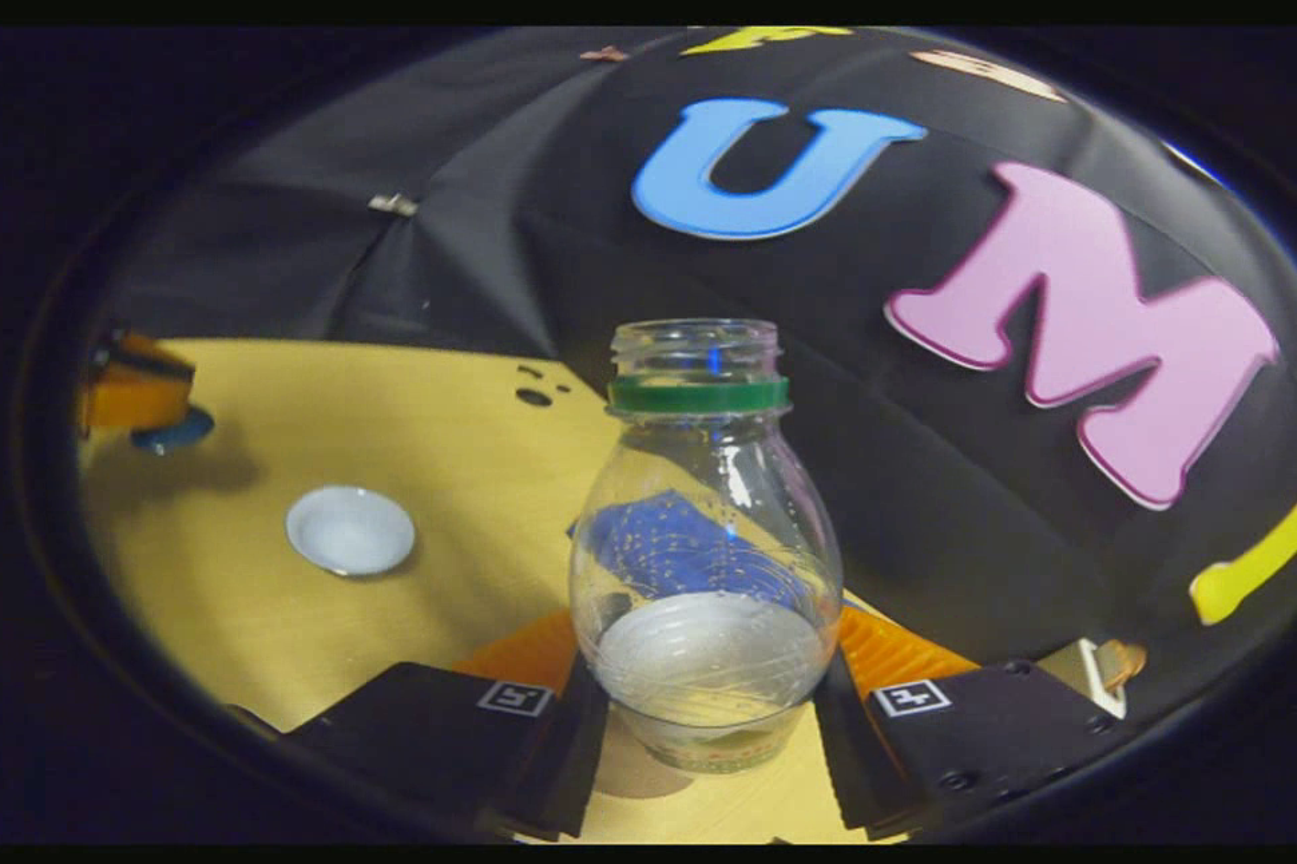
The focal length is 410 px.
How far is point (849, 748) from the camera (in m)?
0.065
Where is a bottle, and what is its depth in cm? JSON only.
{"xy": [705, 547], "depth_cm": 8.3}
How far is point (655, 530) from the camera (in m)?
0.084
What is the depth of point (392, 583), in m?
0.190
